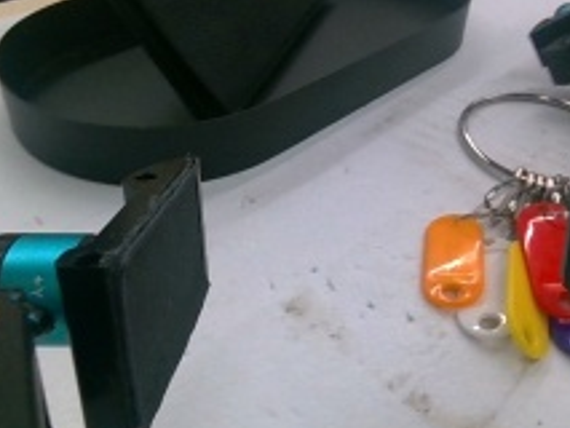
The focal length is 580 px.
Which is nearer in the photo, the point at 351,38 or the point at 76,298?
the point at 76,298

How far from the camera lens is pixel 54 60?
1.063 feet

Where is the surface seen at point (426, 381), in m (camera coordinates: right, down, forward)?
(0.045, 0.052, 0.180)

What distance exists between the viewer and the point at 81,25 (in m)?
0.331

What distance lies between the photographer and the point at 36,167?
0.858ft

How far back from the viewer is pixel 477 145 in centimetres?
27.6

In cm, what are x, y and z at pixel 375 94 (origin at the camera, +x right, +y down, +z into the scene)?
(4.9, -6.4, 30.5)

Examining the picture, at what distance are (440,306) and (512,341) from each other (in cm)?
2.6

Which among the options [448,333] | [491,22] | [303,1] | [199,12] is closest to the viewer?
[448,333]

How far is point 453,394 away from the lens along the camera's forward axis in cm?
17.6

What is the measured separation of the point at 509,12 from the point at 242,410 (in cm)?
35.7

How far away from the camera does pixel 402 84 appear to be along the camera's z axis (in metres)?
0.320

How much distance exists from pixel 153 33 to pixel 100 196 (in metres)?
0.074

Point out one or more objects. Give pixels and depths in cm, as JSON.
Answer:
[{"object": "tags", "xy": [496, 271], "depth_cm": 21.4}]

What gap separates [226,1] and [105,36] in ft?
0.291

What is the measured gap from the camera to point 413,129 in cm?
28.6

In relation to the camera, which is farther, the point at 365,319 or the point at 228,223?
the point at 228,223

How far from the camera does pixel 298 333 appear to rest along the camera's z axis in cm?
19.4
